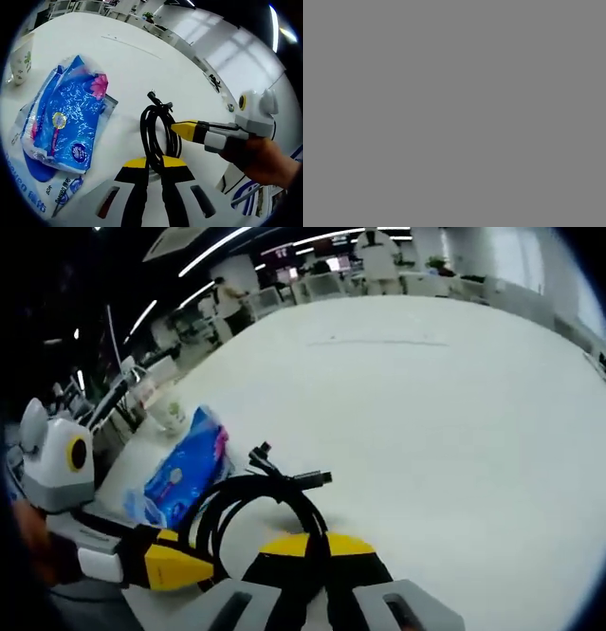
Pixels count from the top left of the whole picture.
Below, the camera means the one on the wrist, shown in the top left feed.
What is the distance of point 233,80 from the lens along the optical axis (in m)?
1.691

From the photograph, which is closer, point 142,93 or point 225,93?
point 142,93

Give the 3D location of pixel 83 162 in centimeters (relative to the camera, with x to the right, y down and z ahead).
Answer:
(-7.9, 5.5, 8.0)

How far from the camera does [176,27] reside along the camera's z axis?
9.422ft

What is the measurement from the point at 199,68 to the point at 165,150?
4.522 feet

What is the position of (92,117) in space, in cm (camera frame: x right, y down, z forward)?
(-7.9, 0.6, 11.0)

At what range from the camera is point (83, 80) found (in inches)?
4.25

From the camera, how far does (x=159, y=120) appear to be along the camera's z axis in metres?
0.209

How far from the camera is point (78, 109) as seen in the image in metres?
0.098

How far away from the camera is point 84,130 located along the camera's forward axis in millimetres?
98

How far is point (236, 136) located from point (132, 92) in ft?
0.670

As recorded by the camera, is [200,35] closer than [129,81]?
No

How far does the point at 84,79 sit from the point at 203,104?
0.479 metres

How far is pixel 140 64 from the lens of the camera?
0.287 m

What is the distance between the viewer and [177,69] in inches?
19.15

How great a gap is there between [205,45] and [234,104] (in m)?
1.854

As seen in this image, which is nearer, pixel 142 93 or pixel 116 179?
pixel 116 179

